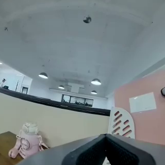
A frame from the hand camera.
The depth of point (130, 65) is 2.53 meters.
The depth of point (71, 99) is 6.57 meters.
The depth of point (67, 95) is 6.73 meters.
